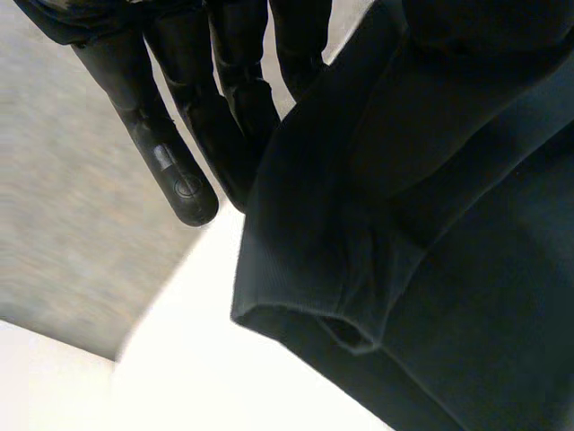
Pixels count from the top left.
What's the depth of pixel column 33, row 274 in this frame?
1. 40.4 inches 2. 24.0 inches
2
When you look at this photo, can you tell me which of the two, pixel column 76, row 188 or pixel column 29, row 398, is positioned farther away from the camera that took it?
1. pixel column 29, row 398 2. pixel column 76, row 188
2
Please report how much more distance separates the camera from pixel column 190, row 276 than from pixel column 179, row 399.
1. 8.1 inches 2. 4.8 inches
1
depth of pixel column 82, row 102
1. 22.7 inches 2. 37.7 inches
1
